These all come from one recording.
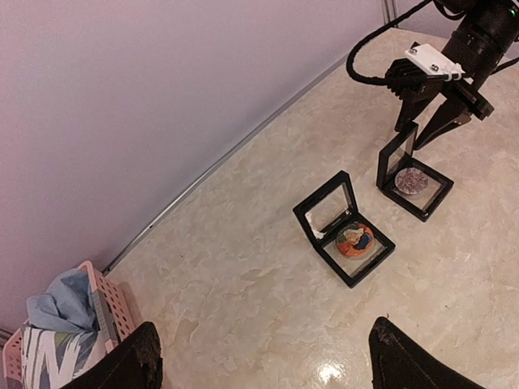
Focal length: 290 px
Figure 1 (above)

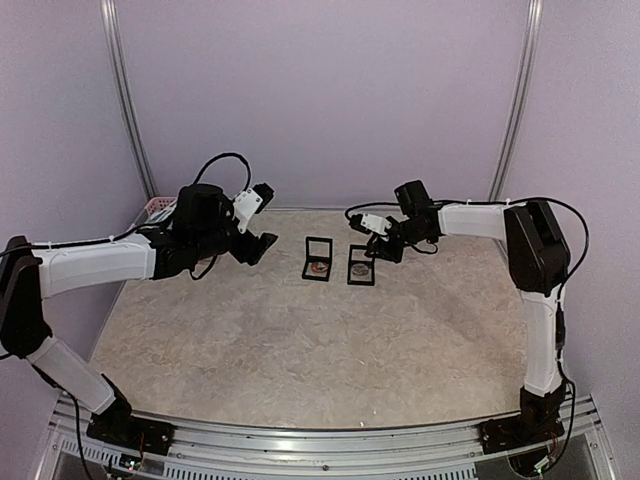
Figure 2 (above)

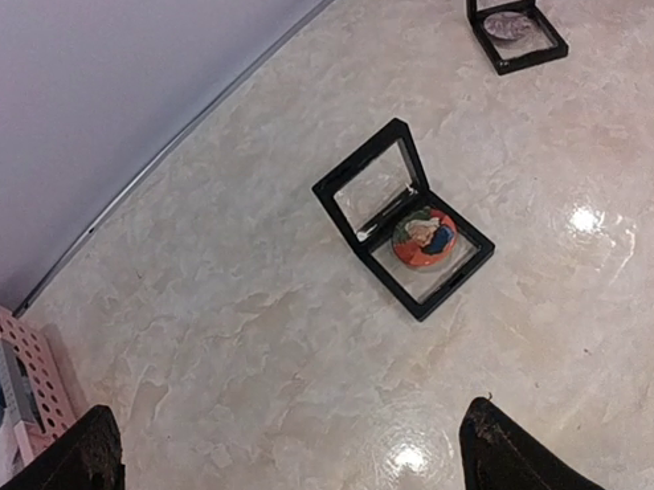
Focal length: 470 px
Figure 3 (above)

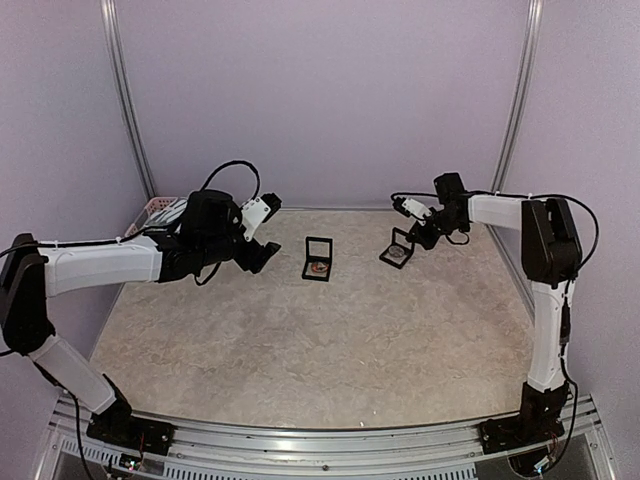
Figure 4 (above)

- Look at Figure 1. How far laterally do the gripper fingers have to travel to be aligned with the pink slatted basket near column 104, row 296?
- 20.2cm to the left
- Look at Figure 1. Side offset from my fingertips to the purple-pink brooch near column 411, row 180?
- 18.8cm to the right
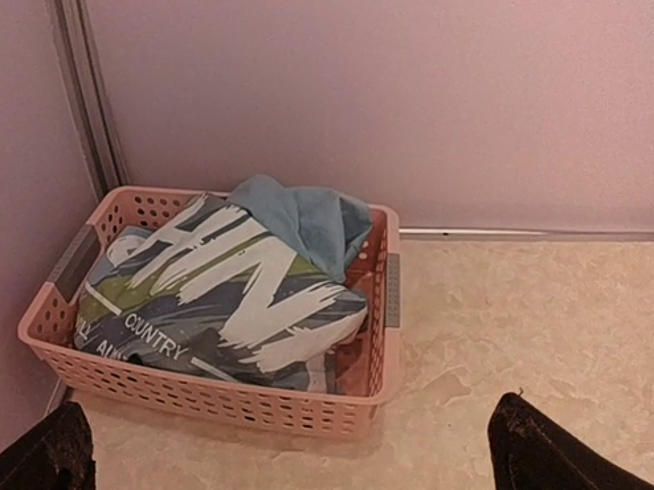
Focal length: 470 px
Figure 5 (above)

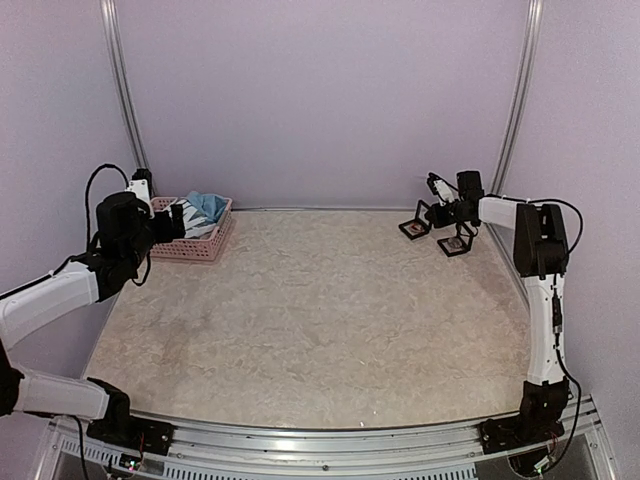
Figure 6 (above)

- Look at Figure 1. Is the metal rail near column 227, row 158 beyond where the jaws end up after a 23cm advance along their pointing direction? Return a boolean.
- true
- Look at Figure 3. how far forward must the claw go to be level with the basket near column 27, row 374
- roughly 16.3cm
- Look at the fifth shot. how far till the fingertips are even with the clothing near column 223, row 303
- roughly 19.8cm
